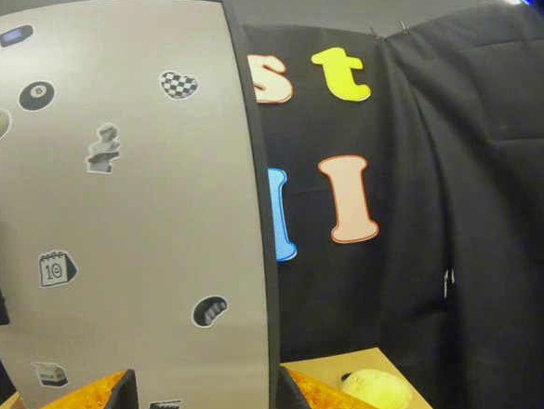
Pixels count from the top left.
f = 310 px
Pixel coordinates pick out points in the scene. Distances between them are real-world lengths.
direct distance the spot at <274, 81>–the spot at <404, 147>:
49.5 cm
viewer distance to the spot at <361, 407>:
8.9 cm
depth of the spot at <414, 164>:
93.0 cm
the spot at <404, 147> camera range:
94.8 cm
sensor-to-spot at <298, 36> distance:
98.0 cm
